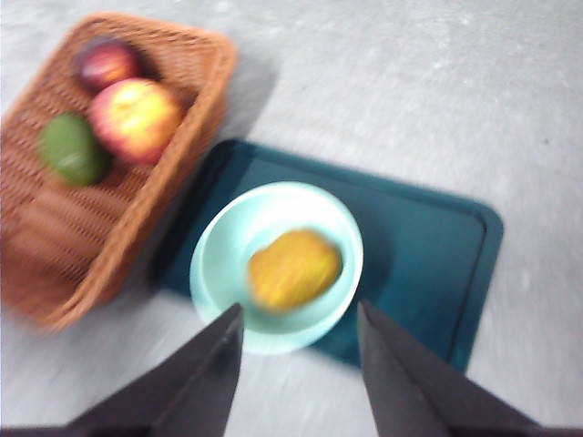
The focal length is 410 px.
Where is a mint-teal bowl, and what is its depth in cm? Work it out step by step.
Pixel: (218, 274)
Edge pixels: (210, 221), (346, 308)
Apparent span = sqrt((346 - 210)^2 + (308 - 221)^2) = 161 px
Real span: about 12.0 cm
Depth = focal length * real span / apparent span = 410 * 12.0 / 161 = 30.6 cm
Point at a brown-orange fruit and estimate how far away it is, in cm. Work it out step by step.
Pixel: (293, 270)
Edge pixels: (252, 297), (332, 243)
Apparent span = sqrt((332 - 252)^2 + (297 - 243)^2) = 97 px
Real span: about 7.3 cm
Depth = focal length * real span / apparent span = 410 * 7.3 / 97 = 30.9 cm
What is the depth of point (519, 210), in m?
0.33
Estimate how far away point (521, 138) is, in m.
0.35
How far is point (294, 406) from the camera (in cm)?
30.6
